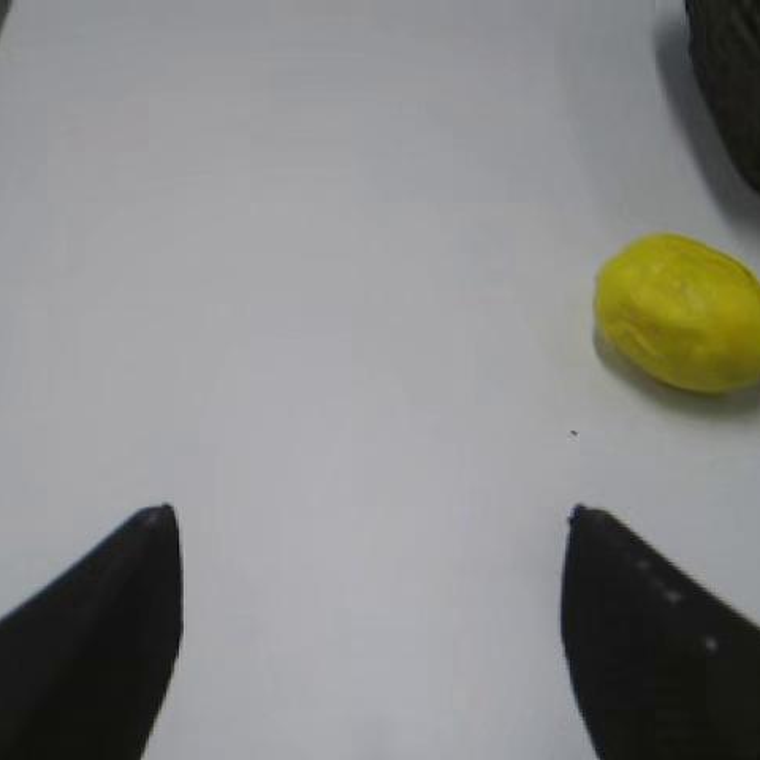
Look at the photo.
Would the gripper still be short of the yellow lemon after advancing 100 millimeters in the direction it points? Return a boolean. true
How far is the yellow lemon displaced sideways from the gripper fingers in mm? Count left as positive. -135
